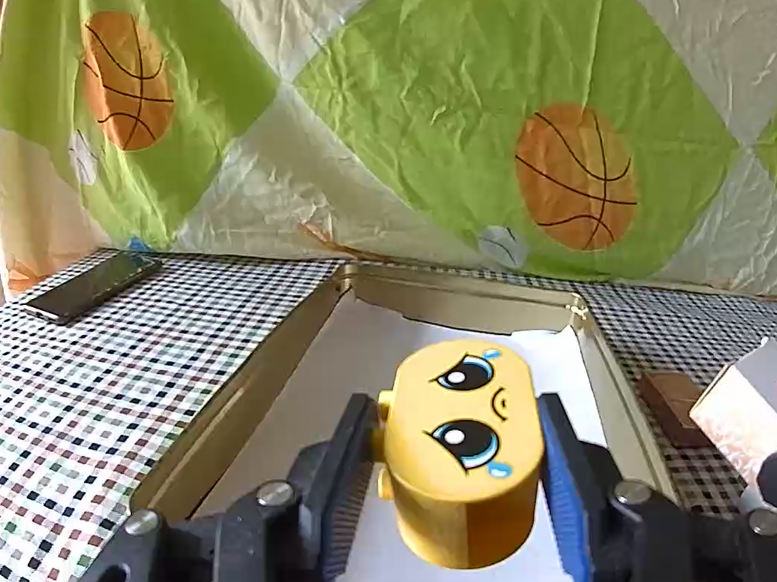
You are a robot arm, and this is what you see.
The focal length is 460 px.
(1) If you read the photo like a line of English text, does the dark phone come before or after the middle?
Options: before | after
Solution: before
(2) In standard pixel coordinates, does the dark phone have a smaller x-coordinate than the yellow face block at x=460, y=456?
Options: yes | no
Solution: yes
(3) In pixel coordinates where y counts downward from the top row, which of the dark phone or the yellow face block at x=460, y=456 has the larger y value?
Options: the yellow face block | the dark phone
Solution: the yellow face block
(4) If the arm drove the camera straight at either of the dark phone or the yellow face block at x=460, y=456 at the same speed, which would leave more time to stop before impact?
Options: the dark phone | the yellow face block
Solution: the dark phone
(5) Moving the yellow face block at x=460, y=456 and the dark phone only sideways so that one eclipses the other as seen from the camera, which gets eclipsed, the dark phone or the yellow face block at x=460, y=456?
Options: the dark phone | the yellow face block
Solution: the dark phone
